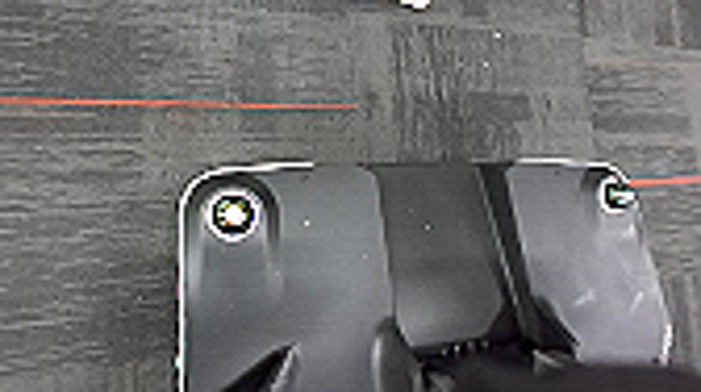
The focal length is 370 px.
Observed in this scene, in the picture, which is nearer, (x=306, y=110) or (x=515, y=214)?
(x=515, y=214)

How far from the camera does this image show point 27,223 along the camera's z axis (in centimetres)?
56.1

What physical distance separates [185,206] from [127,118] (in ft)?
1.118

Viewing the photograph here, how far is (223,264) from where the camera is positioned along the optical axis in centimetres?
38.3

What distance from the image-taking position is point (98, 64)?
61.5 cm

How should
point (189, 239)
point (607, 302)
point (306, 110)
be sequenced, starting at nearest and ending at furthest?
point (189, 239)
point (607, 302)
point (306, 110)

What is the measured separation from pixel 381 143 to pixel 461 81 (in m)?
0.249

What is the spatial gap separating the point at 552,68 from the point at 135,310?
3.380ft

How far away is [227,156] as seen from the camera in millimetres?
662

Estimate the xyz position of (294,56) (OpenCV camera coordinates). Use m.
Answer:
(-0.099, -0.289, 0.718)

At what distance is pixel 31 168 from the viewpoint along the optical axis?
57.1 cm

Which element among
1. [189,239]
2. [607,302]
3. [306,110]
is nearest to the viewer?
[189,239]

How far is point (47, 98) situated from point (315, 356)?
1.917 ft

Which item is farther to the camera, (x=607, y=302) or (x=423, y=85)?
(x=423, y=85)

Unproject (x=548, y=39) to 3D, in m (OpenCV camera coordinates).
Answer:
(0.501, -0.412, 0.917)

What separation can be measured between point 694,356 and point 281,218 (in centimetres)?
116.1

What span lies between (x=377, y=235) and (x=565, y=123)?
2.360 ft

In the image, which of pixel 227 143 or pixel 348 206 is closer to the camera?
pixel 348 206

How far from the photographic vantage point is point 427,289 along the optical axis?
0.475m

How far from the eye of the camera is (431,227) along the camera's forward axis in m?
0.501

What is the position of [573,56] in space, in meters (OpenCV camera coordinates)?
(0.575, -0.379, 0.936)

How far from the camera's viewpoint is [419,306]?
466 mm

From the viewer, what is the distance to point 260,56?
0.698m
